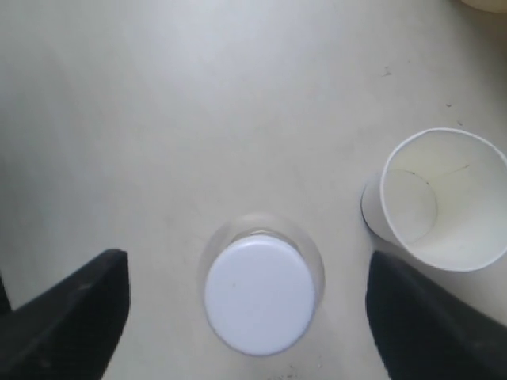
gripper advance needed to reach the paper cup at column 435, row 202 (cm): 15.7
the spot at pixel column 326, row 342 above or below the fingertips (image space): below
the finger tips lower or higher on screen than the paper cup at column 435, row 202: lower
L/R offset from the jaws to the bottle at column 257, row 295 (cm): right: 0.2
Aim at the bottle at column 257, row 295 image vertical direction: down
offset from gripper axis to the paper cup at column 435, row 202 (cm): right: 13.5; down: 4.8
